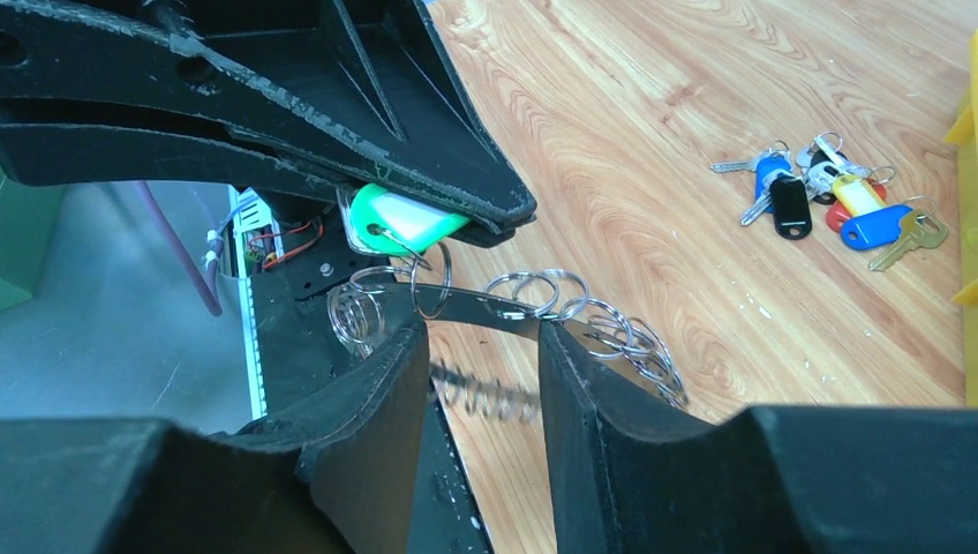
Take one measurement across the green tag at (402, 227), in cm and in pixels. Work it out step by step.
Physical size ≈ 2.4 cm
Endpoints: (350, 208), (438, 240)
Size in pixels = √((438 - 350)² + (240 - 208)²) = 94 px
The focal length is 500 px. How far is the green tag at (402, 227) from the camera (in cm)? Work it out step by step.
Distance from the camera = focal length × physical size / size in pixels = 500 × 2.4 / 94 = 12.8 cm
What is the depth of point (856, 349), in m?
0.28
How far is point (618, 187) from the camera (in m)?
0.39
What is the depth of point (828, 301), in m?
0.30
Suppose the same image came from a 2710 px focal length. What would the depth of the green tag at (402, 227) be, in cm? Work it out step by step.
Distance from the camera = focal length × physical size / size in pixels = 2710 × 2.4 / 94 = 69.2 cm
